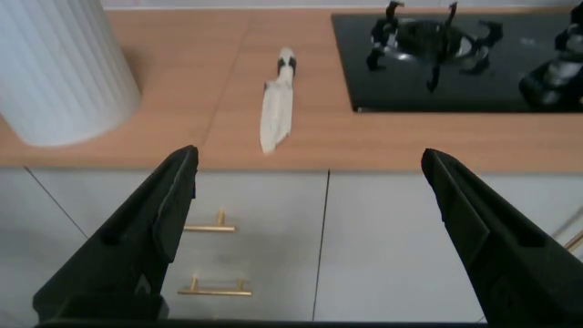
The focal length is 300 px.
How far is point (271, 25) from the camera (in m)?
0.672
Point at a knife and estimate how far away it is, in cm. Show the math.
Location: (277, 111)
Opposite edges: (262, 99), (292, 102)
Apparent size = sqrt((292 - 262)^2 + (102 - 99)^2) = 30 px
Real size: about 4.5 cm
Depth = focal length * real size / apparent size = 300 * 4.5 / 30 = 45.0 cm
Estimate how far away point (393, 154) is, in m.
0.376
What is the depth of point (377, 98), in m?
0.451
